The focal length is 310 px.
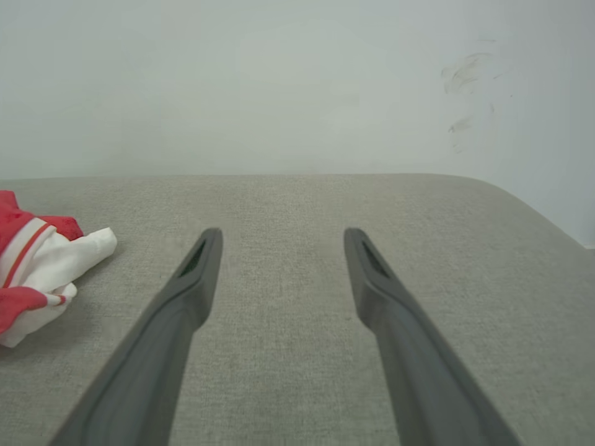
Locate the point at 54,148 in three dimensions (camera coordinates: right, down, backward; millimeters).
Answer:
(-467, -143, -542)

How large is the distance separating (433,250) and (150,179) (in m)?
0.353

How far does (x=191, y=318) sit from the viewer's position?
3.11 inches

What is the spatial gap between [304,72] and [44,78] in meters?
0.449

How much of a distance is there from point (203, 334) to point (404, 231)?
0.208m

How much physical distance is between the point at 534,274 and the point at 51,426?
35.5 cm

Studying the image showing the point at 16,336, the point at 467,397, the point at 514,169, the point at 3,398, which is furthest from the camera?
the point at 514,169

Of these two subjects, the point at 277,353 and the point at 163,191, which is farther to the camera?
the point at 163,191

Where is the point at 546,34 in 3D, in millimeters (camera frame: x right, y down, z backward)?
(418, -316, -506)

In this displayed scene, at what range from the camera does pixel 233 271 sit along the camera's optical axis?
0.788 ft

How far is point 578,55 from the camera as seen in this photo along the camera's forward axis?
526 mm

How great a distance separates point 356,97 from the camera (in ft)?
1.760

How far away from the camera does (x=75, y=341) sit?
0.597 ft

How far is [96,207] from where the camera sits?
32.0 centimetres

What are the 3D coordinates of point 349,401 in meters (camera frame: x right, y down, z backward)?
(0.029, 0.098, -0.166)

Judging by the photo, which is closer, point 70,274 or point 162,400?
point 162,400

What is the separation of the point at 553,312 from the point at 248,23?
0.521m

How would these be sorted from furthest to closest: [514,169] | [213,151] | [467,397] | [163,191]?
[514,169]
[213,151]
[163,191]
[467,397]

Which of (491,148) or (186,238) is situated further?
(491,148)

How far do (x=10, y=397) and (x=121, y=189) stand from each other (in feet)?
0.863

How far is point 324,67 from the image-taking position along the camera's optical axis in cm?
50.7

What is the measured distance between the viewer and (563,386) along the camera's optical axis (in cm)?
18.1

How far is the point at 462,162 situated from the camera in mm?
617
